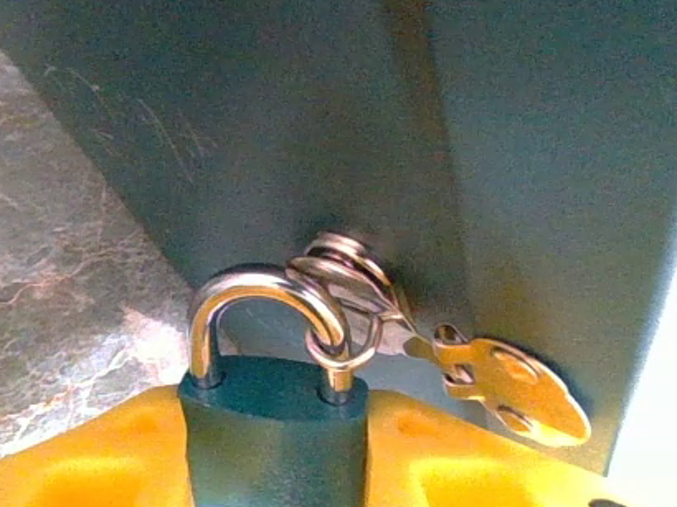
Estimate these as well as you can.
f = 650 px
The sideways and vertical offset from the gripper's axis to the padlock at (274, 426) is 0.0cm to the left and 1.1cm up.
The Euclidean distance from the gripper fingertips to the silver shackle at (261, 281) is 2.9cm.
